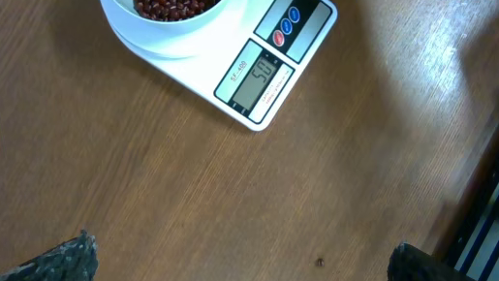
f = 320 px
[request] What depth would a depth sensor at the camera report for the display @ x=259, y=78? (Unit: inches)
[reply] roughly 12.3 in
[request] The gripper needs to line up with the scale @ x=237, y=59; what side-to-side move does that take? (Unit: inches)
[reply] 0.4 in left
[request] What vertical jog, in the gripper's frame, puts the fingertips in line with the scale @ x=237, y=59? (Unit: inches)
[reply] 0.5 in up
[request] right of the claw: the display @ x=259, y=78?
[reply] yep
